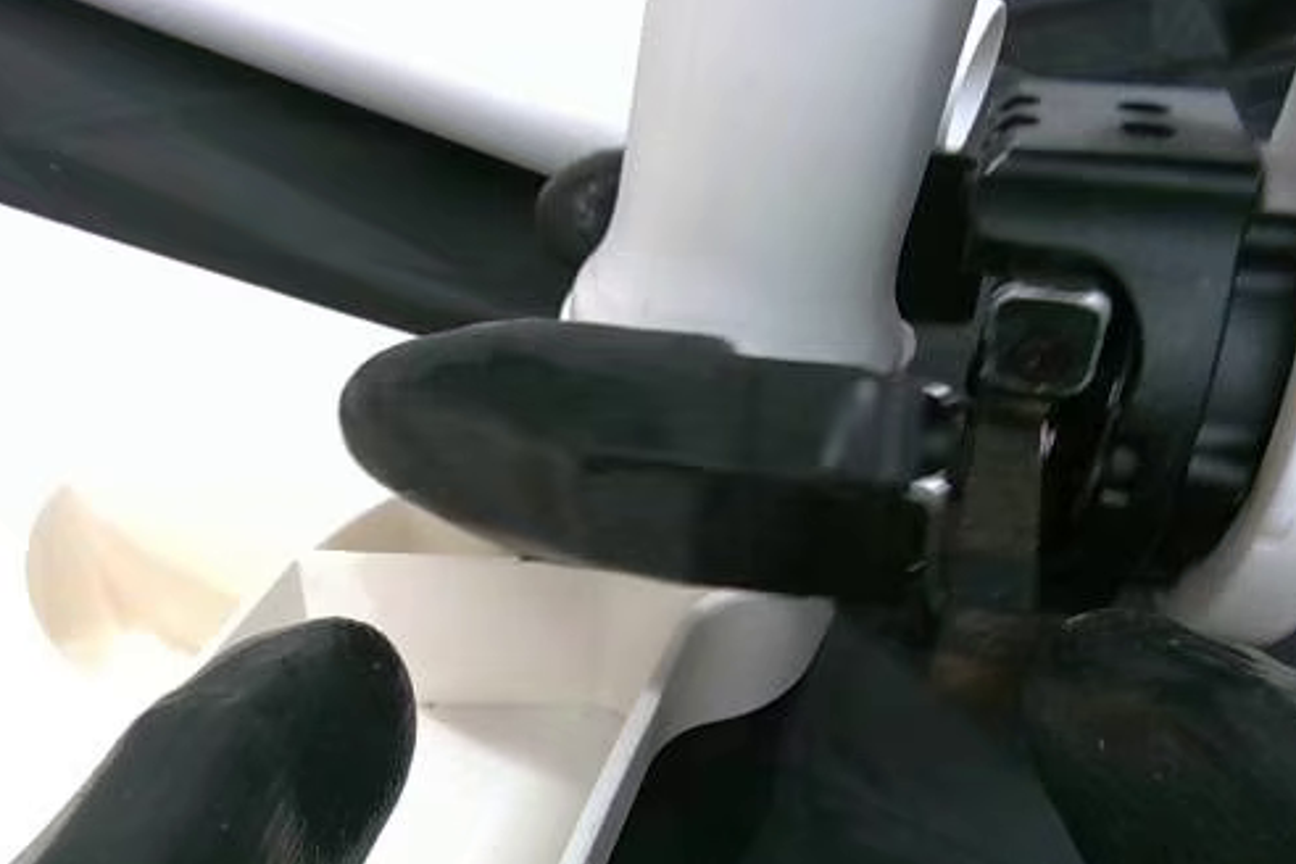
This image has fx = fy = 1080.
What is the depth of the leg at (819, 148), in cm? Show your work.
Physical size ≈ 3.6 cm
Endpoints: (633, 106), (921, 172)
Size in pixels = √((921 − 633)² + (172 − 106)²) = 295 px
Distance = focal length × physical size ÷ size in pixels = 1080 × 3.6 ÷ 295 = 13.2 cm
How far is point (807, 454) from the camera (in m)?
0.101
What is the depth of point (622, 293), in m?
0.143
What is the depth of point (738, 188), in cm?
12.7
